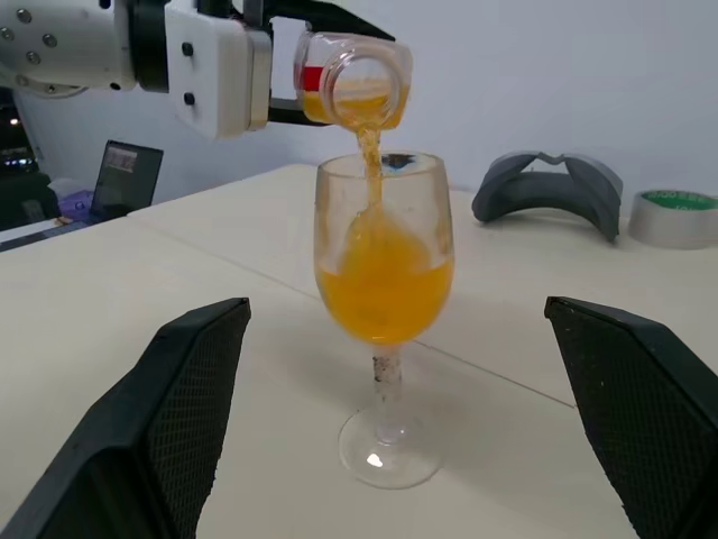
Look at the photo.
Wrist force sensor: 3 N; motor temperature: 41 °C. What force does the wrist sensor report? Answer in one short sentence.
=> The wrist force sensor reports 3 N.
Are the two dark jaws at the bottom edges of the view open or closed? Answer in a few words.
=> Open, spread wide apart.
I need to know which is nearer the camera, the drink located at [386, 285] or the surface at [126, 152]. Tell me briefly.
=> The drink located at [386, 285] sits closer.
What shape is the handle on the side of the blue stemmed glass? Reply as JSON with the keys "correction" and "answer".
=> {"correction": "The stemmed glass is clear, not blue, and it has no handle.", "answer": null}
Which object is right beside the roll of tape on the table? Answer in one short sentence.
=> A dark grey curved object with a notch in its edge is next to the roll of tape.
